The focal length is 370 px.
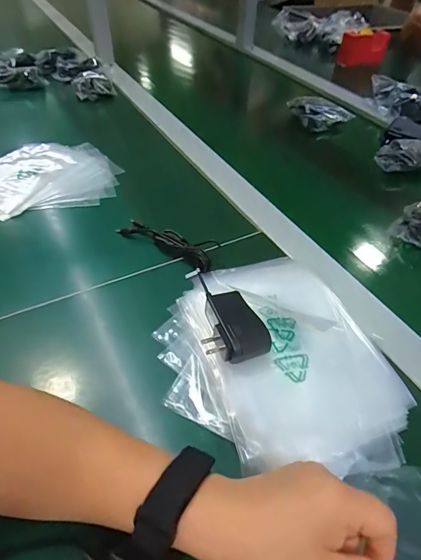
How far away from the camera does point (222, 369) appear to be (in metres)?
0.349

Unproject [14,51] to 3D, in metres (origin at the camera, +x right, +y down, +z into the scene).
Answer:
(-0.465, -0.543, 0.878)

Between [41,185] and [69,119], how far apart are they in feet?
1.356

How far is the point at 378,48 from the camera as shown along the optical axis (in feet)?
3.409

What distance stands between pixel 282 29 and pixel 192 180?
79.8cm

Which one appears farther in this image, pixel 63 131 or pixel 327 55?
pixel 327 55

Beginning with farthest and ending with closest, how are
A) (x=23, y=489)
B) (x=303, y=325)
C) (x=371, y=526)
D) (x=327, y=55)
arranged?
(x=327, y=55) → (x=303, y=325) → (x=23, y=489) → (x=371, y=526)

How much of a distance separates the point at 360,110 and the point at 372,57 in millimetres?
335

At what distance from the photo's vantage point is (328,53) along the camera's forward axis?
1.161 metres

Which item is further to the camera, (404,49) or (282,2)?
(282,2)

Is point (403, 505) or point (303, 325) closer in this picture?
point (403, 505)

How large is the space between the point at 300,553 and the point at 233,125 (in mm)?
1576

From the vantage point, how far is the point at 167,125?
111.2 cm

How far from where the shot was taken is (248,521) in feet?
0.693

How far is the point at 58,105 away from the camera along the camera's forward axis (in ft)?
2.792

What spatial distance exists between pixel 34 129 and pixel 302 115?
2.113ft

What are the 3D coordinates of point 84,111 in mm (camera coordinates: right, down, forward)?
(-296, -396, 864)

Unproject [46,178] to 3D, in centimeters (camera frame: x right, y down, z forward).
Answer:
(-25.7, -16.0, 58.0)

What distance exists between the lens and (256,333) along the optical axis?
0.343 metres

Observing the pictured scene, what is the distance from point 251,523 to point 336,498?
0.050 meters

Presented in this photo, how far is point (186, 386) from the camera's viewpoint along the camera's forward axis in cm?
35.3

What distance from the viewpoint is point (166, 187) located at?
693 mm

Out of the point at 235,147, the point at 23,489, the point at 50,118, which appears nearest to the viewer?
the point at 23,489
